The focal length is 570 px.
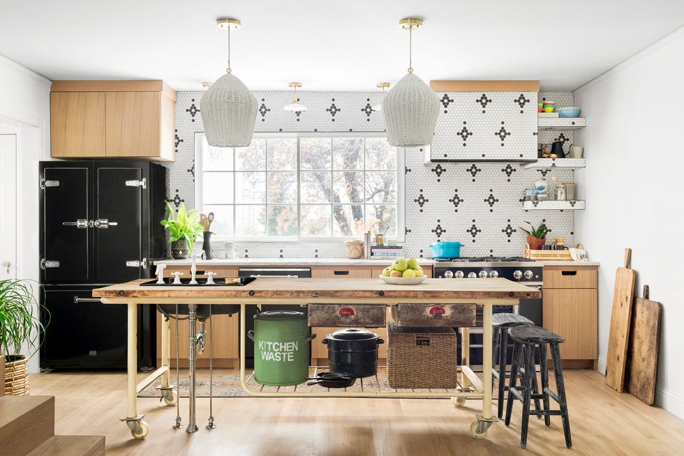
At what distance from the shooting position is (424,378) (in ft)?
11.6

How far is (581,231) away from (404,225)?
1.75m

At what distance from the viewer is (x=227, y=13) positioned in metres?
3.77

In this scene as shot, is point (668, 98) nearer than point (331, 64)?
Yes

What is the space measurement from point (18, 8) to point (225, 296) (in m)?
2.29

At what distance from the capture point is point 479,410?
13.4ft

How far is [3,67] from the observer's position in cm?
470

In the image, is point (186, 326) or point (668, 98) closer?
point (668, 98)

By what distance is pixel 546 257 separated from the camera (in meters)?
5.54

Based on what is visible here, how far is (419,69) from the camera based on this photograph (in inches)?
201

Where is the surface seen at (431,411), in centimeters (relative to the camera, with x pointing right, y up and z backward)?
(64, -130, -406)

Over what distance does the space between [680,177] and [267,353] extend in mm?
3109

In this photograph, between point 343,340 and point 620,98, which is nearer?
point 343,340

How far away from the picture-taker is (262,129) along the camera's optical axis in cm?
595

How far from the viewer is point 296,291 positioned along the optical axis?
334cm

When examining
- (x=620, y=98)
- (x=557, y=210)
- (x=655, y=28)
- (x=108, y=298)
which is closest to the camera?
(x=108, y=298)

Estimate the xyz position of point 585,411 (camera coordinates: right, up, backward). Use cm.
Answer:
(171, -130, -402)

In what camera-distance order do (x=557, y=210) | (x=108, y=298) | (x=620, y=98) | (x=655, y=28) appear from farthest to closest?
(x=557, y=210), (x=620, y=98), (x=655, y=28), (x=108, y=298)

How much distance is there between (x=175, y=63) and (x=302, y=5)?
1.73 metres

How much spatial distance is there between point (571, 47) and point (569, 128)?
1.41 meters

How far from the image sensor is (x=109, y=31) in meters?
4.09

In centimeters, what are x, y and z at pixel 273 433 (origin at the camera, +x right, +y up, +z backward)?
(-43, -130, -361)

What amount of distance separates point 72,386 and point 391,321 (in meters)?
2.81
